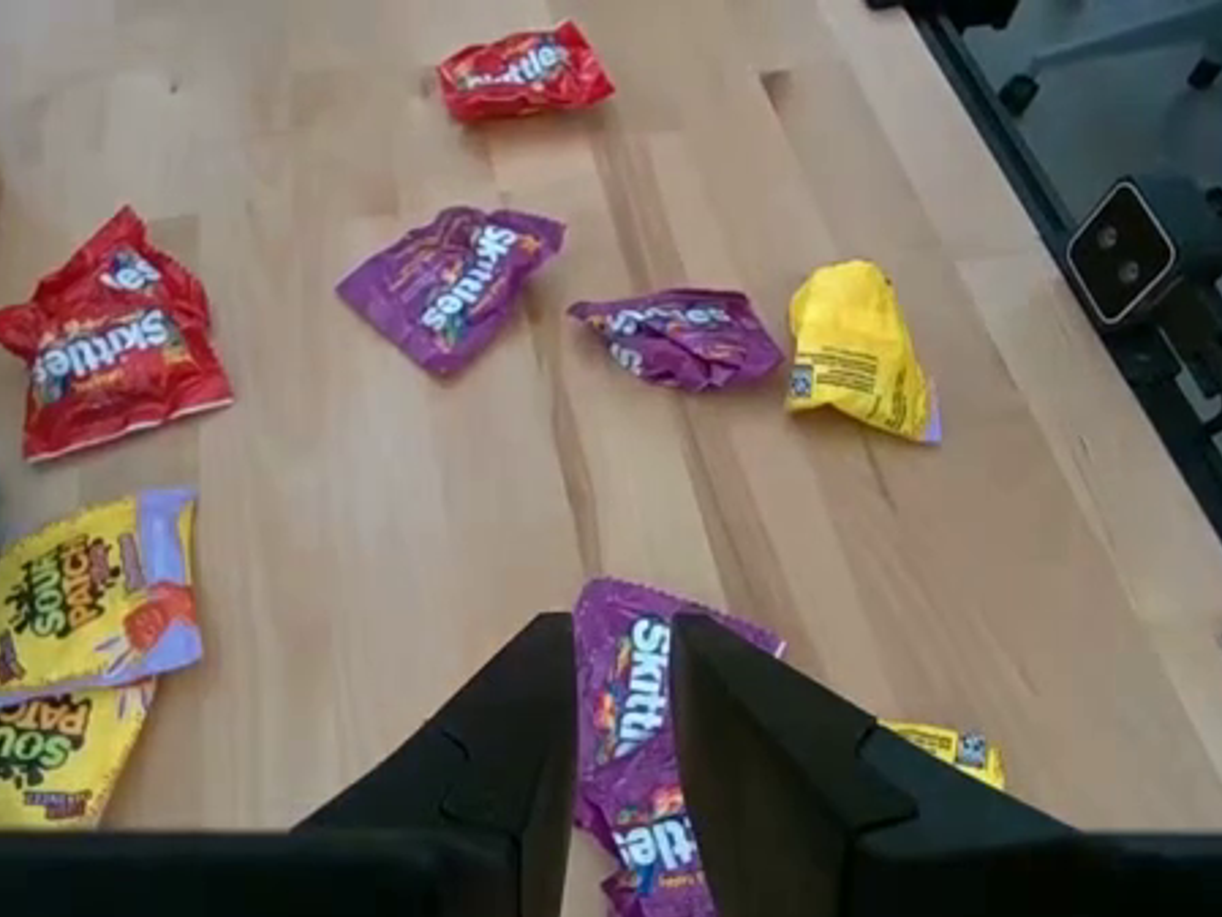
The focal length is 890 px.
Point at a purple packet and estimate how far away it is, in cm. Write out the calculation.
Position in the image: (436, 287)
Edge pixels: (393, 339), (505, 209)
Apparent span = sqrt((505 - 393)**2 + (339 - 209)**2) = 172 px
Physical span ~ 7.5 cm
Distance = focal length * physical span / apparent span = 890 * 7.5 / 172 = 38.8 cm
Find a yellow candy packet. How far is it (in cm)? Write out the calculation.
Position in the image: (855, 365)
Edge pixels: (863, 421), (868, 263)
Apparent span = sqrt((868 - 863)**2 + (421 - 263)**2) = 158 px
Physical span ~ 6.3 cm
Distance = focal length * physical span / apparent span = 890 * 6.3 / 158 = 35.5 cm
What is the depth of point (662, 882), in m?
0.259
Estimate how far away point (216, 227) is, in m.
0.407
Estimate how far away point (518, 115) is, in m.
0.436
